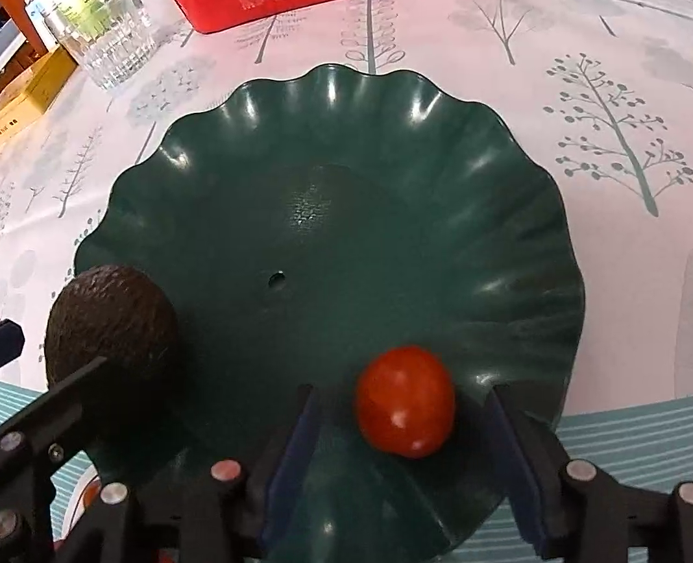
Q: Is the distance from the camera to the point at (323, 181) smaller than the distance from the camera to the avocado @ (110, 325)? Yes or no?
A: No.
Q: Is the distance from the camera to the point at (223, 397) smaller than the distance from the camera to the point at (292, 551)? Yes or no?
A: No.
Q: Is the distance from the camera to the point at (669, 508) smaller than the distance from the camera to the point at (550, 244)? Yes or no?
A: Yes.
